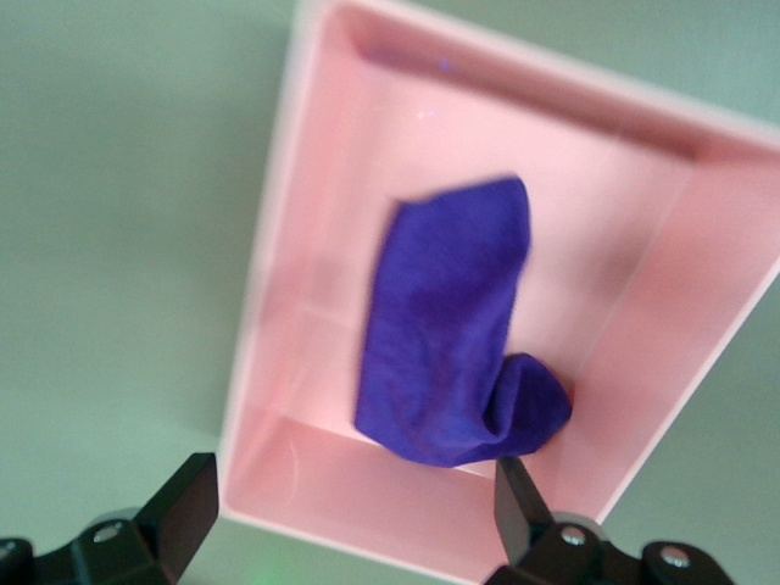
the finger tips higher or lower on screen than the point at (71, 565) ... Higher.
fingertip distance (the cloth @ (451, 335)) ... 0.176 meters.
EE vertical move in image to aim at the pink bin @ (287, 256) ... Up.
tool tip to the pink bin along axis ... 0.122 meters.
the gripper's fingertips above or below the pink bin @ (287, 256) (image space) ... Below.
